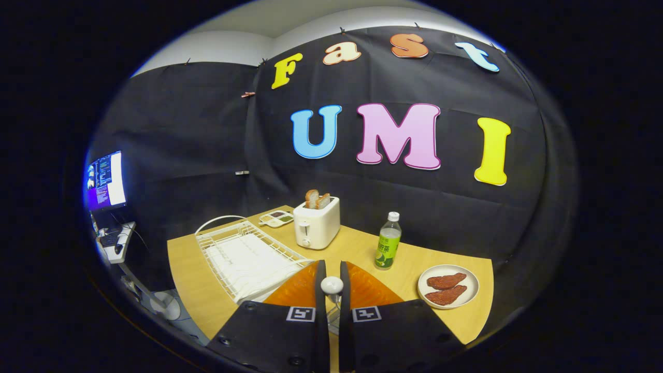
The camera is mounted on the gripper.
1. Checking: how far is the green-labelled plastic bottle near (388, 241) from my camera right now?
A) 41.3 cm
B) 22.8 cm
A)
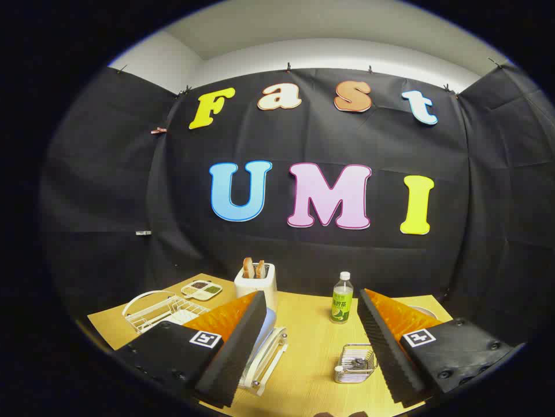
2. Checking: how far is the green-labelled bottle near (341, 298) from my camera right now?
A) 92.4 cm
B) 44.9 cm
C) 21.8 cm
B)
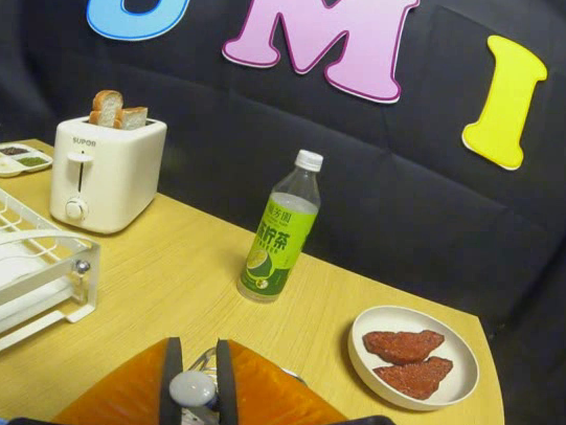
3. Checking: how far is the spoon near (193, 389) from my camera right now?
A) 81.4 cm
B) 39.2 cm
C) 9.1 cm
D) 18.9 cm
C)
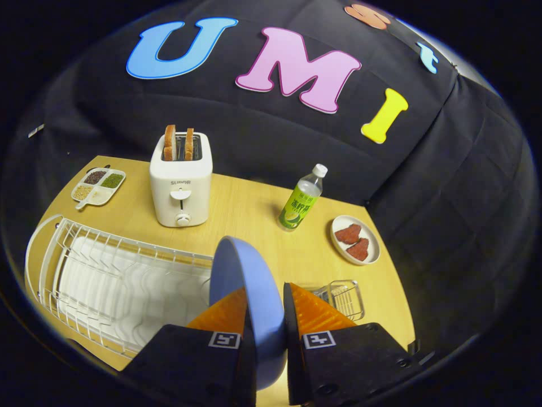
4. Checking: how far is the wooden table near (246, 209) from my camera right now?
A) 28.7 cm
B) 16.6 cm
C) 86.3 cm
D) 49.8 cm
D)
